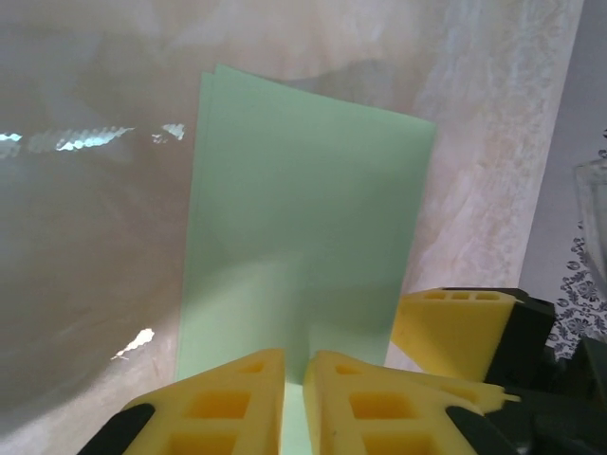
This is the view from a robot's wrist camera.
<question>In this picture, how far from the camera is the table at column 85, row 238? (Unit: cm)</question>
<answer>7.9 centimetres</answer>
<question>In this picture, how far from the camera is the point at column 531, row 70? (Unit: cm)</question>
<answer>29.0 centimetres</answer>
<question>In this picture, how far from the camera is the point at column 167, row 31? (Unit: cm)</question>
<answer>8.1 centimetres</answer>
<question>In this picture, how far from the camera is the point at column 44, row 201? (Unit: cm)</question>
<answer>7.2 centimetres</answer>
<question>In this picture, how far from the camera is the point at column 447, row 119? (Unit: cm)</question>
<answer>19.7 centimetres</answer>
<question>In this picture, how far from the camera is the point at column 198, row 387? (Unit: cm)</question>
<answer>7.0 centimetres</answer>
